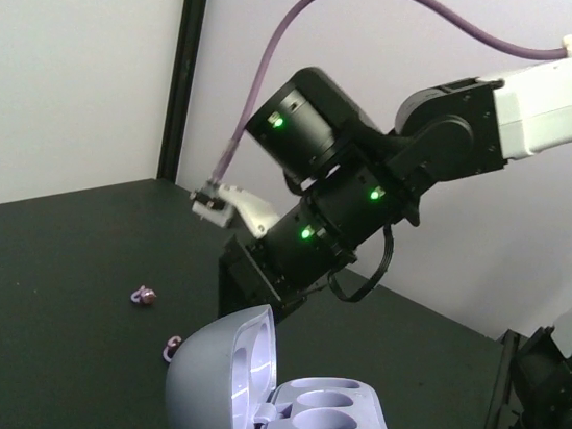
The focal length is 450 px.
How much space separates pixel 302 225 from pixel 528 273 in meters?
0.48

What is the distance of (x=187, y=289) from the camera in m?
0.59

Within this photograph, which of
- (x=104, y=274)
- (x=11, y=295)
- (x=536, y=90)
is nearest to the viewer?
(x=536, y=90)

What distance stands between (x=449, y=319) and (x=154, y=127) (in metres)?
0.65

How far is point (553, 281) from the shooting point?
2.071 ft

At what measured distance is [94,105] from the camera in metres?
0.78

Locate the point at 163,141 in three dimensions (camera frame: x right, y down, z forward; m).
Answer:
(-0.246, -0.148, 0.942)

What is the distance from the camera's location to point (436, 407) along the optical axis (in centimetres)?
48.9

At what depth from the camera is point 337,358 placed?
0.53 m

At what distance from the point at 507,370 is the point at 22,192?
2.501 feet

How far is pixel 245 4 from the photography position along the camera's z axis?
0.81 meters

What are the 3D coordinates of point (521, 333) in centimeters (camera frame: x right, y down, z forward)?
(36.6, 18.5, 66.9)

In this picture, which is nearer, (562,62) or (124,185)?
(562,62)

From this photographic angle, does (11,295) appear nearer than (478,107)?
No

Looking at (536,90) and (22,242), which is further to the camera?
(22,242)

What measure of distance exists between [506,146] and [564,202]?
1.337 ft

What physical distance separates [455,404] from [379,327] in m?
0.15

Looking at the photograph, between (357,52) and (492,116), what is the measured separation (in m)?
0.48

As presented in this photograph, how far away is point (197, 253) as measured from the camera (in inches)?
27.12

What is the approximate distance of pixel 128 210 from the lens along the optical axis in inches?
30.31

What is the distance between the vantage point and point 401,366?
0.55m

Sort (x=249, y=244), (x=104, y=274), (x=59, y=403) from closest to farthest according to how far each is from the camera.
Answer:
(x=249, y=244)
(x=59, y=403)
(x=104, y=274)

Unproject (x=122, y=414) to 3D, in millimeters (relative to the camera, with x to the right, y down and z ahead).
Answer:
(-140, 172, 395)
